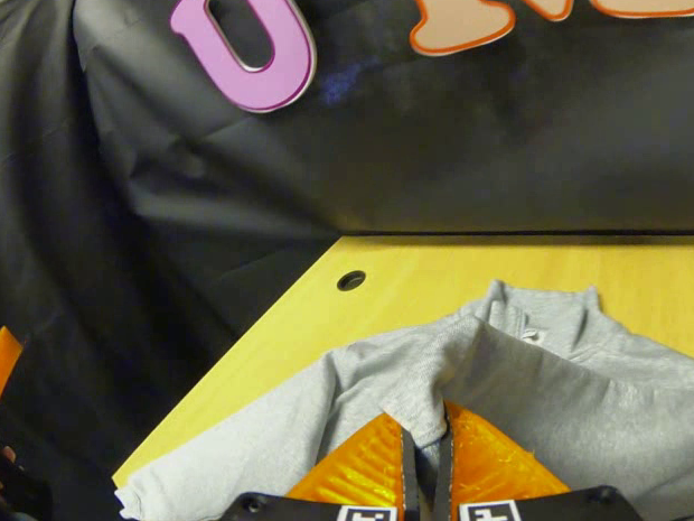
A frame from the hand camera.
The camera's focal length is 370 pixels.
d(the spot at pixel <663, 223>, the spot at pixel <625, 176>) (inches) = 4
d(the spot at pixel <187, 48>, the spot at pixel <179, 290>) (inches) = 27
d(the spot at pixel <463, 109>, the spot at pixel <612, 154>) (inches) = 8
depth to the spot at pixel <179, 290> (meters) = 0.90
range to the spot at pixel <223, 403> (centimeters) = 48
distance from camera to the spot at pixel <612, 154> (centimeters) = 33
